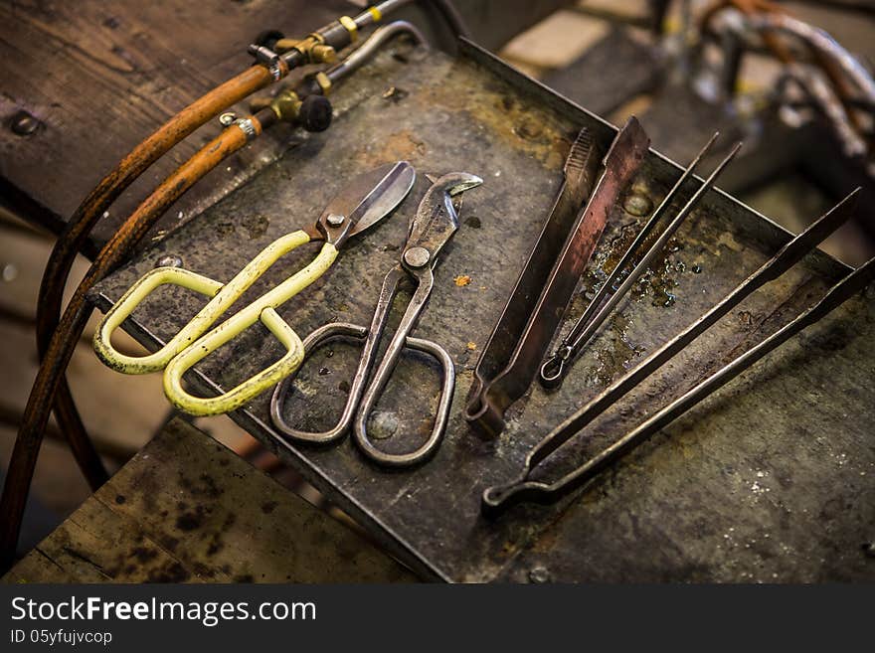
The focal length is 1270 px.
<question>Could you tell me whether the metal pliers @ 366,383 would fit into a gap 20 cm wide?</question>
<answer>Yes.</answer>
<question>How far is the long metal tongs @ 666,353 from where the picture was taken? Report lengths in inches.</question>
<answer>About 32.1 in.</answer>
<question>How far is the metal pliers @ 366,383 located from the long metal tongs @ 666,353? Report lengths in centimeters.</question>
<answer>About 19.4 cm.</answer>
